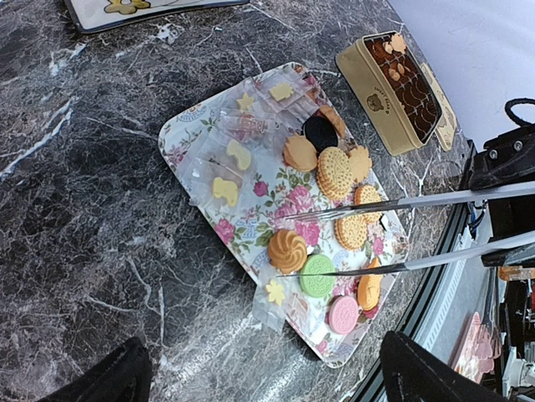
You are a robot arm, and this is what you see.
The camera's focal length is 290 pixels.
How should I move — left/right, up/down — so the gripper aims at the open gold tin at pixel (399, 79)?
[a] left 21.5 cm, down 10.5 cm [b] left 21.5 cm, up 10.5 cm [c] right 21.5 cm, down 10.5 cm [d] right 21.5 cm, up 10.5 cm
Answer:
d
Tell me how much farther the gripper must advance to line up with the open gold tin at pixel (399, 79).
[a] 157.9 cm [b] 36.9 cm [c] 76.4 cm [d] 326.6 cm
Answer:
b
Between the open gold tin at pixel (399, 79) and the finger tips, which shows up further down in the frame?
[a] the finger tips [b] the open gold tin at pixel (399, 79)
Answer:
a
